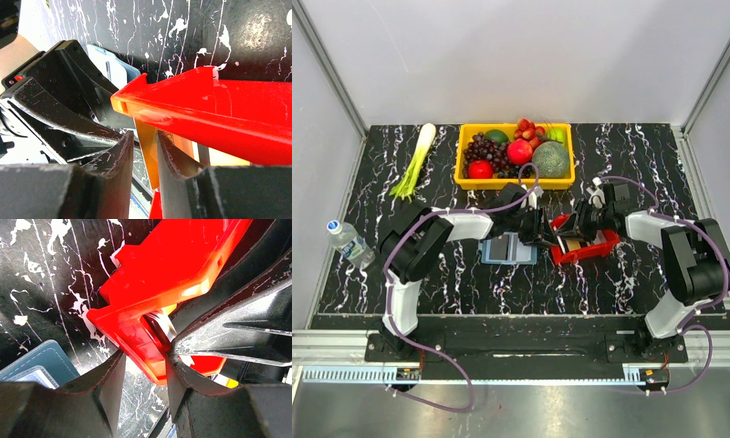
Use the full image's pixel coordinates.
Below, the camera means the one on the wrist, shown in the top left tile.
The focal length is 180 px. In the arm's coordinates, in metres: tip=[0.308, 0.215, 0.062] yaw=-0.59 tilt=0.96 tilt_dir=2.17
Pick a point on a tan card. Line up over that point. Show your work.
Tan card: at (147, 146)
Spot straight below the gripper: (188, 114)
Gap right in the image ~ 0.011 m (measured parallel to the ground, though from here the point appears left of the landing spot)
Gap up in the image ~ -0.001 m
Image right, in the arm's axes = (cos(yaw), sin(yaw)) = (cos(-0.59), sin(-0.59)) = (0.831, -0.556)
Image up, in the arm's axes = (-sin(yaw), cos(yaw)) = (0.556, 0.831)
Move = gap right * image right + gap up * image up = 0.011 * (0.831, -0.556) + (-0.001) * (0.556, 0.831) = (0.009, -0.007) m
Target = tip + move = (0.308, 0.215) + (0.009, -0.007) = (0.317, 0.208) m
Distance to move = sqrt(0.009**2 + (-0.007)**2) = 0.011 m
Lined up already (within 0.02 m)? 0.011 < 0.02, so yes
